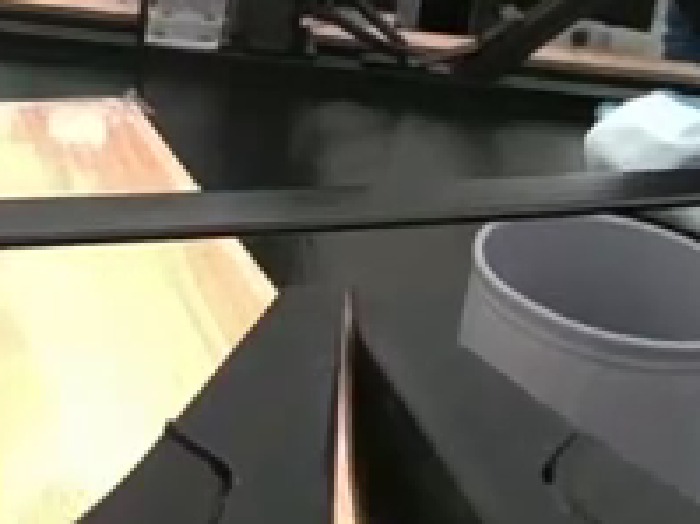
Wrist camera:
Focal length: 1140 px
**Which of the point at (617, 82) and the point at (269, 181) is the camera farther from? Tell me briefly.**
The point at (617, 82) is farther.

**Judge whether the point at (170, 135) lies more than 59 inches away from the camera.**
no

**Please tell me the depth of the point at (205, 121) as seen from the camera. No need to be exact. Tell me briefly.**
Around 26 inches.

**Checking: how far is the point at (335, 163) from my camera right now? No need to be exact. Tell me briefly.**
It's about 25 inches away.

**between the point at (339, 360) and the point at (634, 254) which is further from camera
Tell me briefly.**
the point at (634, 254)

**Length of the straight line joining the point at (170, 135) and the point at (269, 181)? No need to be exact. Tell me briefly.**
Approximately 3 inches.

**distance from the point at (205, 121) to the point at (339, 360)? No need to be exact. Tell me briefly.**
Roughly 23 inches.

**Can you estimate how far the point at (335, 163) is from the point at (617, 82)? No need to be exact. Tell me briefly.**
They're about 11 inches apart.

